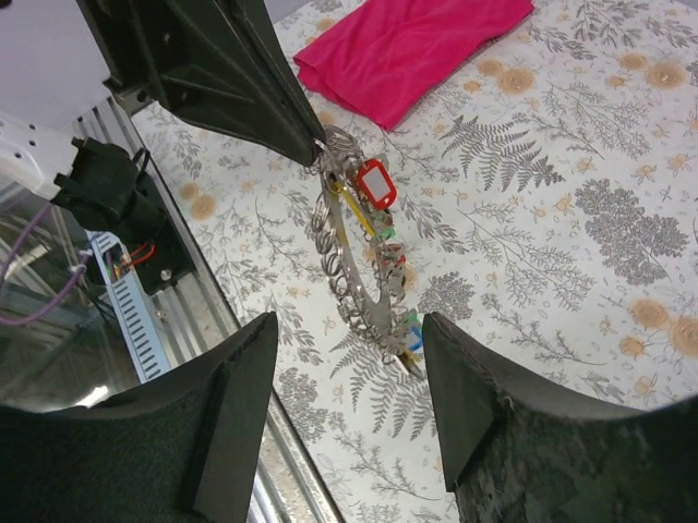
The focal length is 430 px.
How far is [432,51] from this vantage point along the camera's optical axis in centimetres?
58.0

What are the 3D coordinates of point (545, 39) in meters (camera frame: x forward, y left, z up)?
(0.576, -0.263, 0.309)

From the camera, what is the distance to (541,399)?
74 mm

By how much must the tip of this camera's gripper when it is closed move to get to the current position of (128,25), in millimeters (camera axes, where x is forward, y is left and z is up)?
(36, 98, 124)

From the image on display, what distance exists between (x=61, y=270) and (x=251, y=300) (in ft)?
0.994

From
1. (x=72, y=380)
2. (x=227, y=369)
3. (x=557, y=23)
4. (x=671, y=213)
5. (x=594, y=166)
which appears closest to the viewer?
(x=227, y=369)

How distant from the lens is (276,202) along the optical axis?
562 millimetres

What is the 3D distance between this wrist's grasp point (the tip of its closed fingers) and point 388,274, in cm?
10.1

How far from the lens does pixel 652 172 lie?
0.469 metres

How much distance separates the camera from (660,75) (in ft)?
1.692

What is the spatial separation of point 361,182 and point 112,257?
0.495 m

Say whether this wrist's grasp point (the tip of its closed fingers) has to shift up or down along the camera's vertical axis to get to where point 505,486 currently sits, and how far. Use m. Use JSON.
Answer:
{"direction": "down", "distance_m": 0.018}

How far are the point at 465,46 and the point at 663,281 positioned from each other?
0.383 metres

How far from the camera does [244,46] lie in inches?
7.02

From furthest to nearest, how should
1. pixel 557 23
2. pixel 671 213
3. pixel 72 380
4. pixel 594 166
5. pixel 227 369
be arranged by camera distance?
pixel 557 23
pixel 72 380
pixel 594 166
pixel 671 213
pixel 227 369

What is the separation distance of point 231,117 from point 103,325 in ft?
1.471

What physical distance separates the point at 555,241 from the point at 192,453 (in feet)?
1.526

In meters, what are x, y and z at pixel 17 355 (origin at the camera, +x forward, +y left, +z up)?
(0.553, 0.439, -0.117)

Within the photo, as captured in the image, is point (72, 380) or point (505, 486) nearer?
point (505, 486)

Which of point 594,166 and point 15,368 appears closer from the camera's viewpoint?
point 594,166

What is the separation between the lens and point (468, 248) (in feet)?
1.572

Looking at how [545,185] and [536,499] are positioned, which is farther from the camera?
[545,185]

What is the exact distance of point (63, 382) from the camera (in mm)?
522

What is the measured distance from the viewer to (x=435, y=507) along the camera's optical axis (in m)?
0.387

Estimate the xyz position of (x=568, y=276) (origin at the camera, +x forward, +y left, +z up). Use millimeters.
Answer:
(444, -226, -10)

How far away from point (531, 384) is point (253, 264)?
1.557 feet

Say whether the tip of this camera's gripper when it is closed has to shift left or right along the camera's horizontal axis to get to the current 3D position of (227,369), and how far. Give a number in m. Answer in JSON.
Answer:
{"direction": "left", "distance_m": 0.027}
